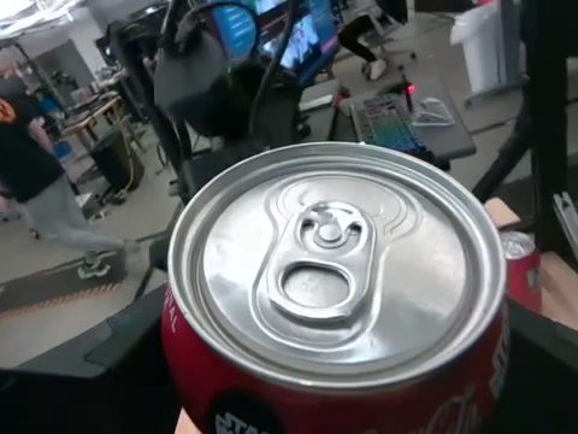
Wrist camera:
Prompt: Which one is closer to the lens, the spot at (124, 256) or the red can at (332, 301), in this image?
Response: The red can at (332, 301) is closer to the camera.

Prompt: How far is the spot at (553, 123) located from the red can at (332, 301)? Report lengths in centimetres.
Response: Approximately 59.1 centimeters.

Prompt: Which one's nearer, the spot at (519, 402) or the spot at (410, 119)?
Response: Looks like the spot at (519, 402).

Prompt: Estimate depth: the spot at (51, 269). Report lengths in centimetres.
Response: Somewhere near 329.1 centimeters.

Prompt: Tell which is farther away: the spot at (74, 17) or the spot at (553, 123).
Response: The spot at (74, 17), I'd say.

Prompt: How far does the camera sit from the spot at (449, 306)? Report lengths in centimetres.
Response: Around 6.1 centimeters.

